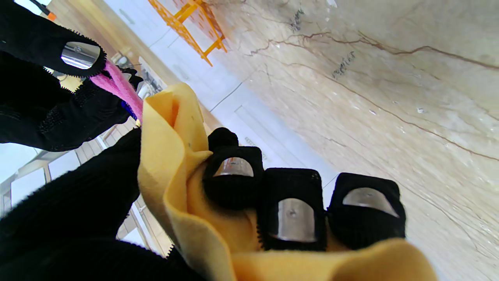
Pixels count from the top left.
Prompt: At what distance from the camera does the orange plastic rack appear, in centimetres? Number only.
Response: 37.0

